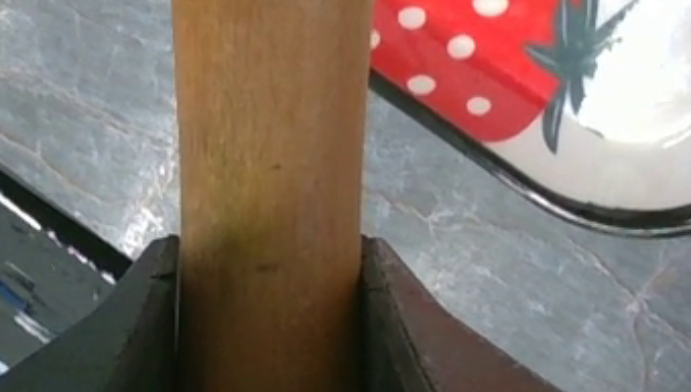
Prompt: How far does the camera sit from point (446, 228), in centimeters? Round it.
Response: 30 centimeters

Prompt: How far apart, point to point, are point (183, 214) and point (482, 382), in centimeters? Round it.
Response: 5 centimeters

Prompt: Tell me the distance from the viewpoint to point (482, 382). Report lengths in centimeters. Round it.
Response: 9 centimeters

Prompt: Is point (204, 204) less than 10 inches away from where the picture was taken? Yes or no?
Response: yes

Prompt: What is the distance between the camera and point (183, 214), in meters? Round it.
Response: 0.12 meters

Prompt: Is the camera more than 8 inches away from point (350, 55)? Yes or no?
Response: no

